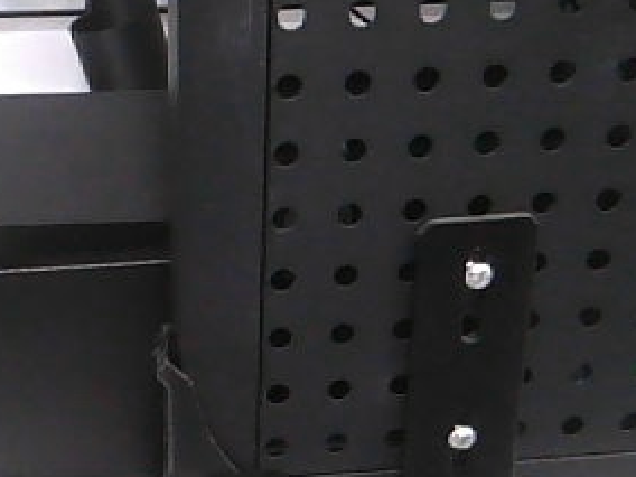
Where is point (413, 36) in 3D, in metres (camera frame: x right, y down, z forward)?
(0.021, -0.045, 0.258)

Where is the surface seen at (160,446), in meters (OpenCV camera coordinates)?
(-0.046, 0.061, 0.320)

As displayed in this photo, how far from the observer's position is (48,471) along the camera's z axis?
314 mm

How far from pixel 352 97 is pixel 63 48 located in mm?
444

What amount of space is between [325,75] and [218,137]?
0.028m

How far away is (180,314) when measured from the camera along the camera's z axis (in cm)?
27.1

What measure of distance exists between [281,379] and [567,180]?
8.5 cm

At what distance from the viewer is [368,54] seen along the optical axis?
25.7 centimetres

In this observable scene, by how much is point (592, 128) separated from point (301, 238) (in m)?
0.073

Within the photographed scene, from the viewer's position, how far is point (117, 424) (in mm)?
314

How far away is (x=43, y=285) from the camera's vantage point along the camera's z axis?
0.292 meters

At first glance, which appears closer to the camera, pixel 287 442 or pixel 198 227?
pixel 198 227

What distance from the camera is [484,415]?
0.297 m

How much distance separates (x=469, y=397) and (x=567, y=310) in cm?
3.3

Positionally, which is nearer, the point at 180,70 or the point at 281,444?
the point at 180,70

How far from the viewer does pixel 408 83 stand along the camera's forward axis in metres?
0.262

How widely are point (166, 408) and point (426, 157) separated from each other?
91 millimetres

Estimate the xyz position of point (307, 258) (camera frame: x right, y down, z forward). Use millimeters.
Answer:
(-3, 5, 273)

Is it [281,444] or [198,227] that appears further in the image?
[281,444]

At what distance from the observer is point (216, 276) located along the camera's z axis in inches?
10.57

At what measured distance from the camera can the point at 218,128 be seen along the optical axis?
0.254 metres
